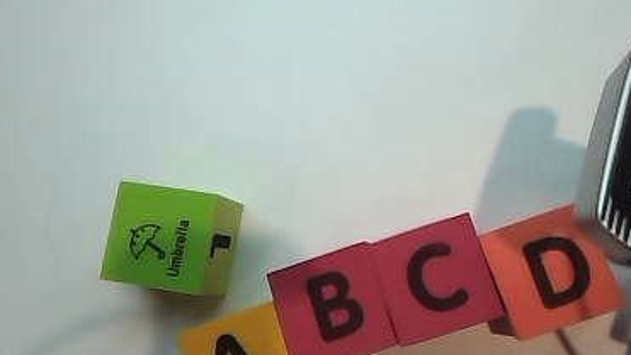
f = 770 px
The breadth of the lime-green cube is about 67 mm.
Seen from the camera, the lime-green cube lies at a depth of 382 mm.
